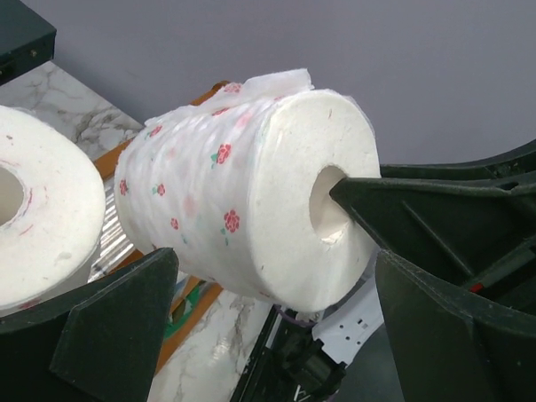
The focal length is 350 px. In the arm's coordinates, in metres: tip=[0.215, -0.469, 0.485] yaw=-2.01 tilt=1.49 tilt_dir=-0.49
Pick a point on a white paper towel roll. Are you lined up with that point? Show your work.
White paper towel roll: pixel (225, 179)
Going straight down, the gripper lands at: (271, 258)
Offset right in the image ≈ -0.029 m
Offset up in the image ≈ 0.019 m
Image right, in the arm's axes = (cos(yaw), sin(yaw)) = (cos(-2.01), sin(-2.01)) = (-0.425, -0.905)
Image up, in the arm's axes = (-sin(yaw), cos(yaw)) = (0.905, -0.425)
Move = offset right · image right + offset up · image up = -0.029 · (-0.425, -0.905) + 0.019 · (0.905, -0.425) = (0.030, 0.018) m
New position = tip + move = (0.215, -0.469) + (0.030, 0.018) = (0.245, -0.451) m
Length of the move = √(0.030² + 0.018²) = 0.035 m
Lined up (within 0.02 m)? 0.035 ≥ 0.02, so no
